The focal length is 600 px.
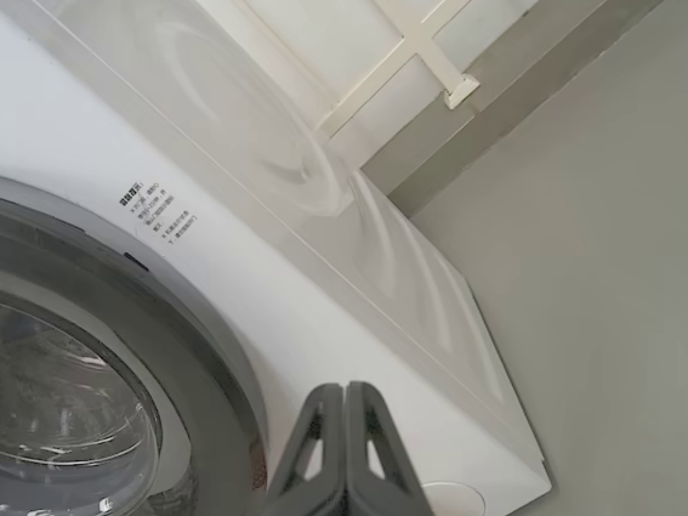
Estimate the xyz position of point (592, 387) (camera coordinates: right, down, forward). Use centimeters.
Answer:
(26.9, 14.2, 64.5)

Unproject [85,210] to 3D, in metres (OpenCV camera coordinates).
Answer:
(-0.182, -0.033, 0.412)

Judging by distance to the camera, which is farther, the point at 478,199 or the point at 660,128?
the point at 478,199

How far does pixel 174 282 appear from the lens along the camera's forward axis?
423 mm

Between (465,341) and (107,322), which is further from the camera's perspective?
(465,341)

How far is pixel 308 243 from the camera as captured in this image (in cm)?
49.2

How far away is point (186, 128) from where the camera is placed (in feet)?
1.489

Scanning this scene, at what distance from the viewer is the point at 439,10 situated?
117.3 cm

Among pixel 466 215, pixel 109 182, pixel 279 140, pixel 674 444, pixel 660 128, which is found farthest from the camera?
pixel 466 215

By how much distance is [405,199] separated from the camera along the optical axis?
4.085ft

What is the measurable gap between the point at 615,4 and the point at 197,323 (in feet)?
3.540

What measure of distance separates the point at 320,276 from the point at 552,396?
1.183ft

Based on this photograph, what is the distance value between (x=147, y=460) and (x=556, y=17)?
112.0 centimetres

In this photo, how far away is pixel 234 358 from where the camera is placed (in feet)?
1.474

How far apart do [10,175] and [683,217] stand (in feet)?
2.315

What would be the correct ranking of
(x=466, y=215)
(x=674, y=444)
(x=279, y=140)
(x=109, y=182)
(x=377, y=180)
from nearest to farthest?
(x=109, y=182)
(x=674, y=444)
(x=279, y=140)
(x=466, y=215)
(x=377, y=180)

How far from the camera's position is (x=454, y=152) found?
1.211 meters

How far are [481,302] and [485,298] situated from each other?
1.0 cm

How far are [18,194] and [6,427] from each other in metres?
0.312

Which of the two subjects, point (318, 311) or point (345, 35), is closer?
point (318, 311)

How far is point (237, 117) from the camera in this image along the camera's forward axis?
564 millimetres

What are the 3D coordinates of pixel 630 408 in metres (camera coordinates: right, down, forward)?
(0.287, 0.152, 0.594)

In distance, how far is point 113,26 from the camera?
47.9 centimetres
